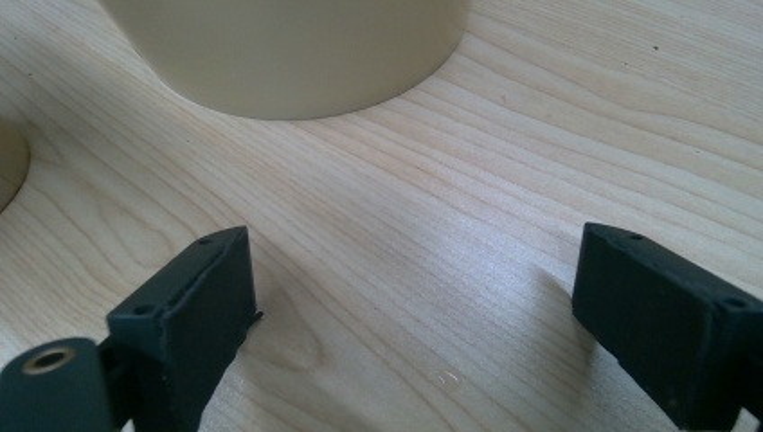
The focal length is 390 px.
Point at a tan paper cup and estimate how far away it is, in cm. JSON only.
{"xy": [265, 58], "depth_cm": 10.7}
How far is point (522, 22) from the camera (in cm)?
15.5
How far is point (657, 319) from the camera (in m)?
0.067
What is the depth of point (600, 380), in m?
0.093
